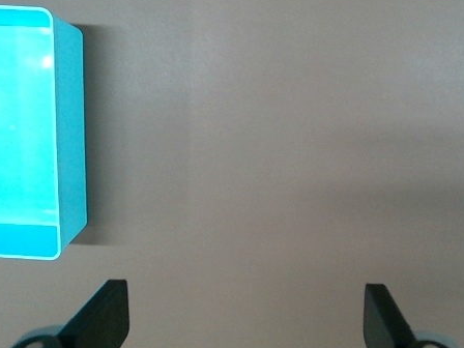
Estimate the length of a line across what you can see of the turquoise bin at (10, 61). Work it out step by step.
Actual size ≈ 32.3 cm
Edge pixels: (12, 6), (12, 257)
Size in pixels = 257 − 6 = 251 px
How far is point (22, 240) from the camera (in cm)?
56.8
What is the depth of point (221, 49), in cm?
58.4
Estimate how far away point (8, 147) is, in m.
0.605
